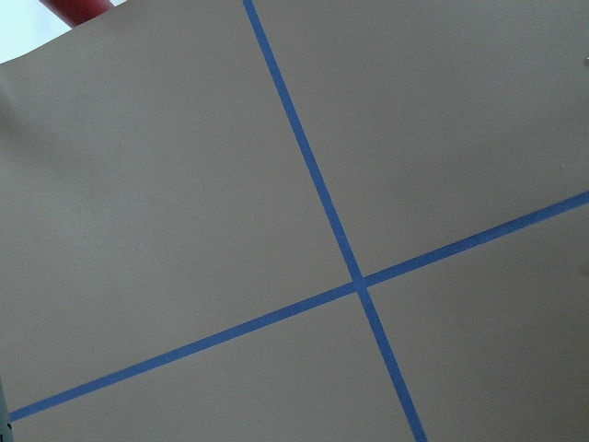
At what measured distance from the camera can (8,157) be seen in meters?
0.503

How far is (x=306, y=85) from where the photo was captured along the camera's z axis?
44.2 cm

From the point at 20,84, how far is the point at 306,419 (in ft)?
1.649

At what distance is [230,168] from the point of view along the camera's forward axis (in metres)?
0.445

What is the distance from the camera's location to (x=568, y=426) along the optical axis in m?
0.353

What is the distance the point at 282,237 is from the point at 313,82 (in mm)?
163

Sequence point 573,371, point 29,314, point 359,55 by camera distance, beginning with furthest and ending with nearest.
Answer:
point 29,314, point 359,55, point 573,371

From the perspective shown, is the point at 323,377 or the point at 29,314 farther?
the point at 29,314

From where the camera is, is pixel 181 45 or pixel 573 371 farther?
pixel 181 45

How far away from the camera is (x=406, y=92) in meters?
0.420

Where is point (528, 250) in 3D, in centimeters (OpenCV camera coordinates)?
(20.7, 2.3, 37.8)

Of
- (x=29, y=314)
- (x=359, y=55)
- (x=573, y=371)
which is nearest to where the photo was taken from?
(x=573, y=371)

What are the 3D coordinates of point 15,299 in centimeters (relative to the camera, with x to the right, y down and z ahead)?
(-31.0, 8.5, 47.3)

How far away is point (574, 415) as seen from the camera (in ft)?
1.159

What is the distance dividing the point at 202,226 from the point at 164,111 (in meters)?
0.137

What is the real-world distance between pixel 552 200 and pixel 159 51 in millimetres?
432

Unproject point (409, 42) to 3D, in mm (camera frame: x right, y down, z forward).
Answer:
(115, -180, 427)

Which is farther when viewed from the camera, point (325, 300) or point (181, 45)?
point (181, 45)

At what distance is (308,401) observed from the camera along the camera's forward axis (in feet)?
1.302

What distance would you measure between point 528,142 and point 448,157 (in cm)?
7.1

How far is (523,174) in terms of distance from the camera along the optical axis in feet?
1.273

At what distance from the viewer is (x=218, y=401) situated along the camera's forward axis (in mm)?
414

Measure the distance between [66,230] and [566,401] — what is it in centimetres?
51.3
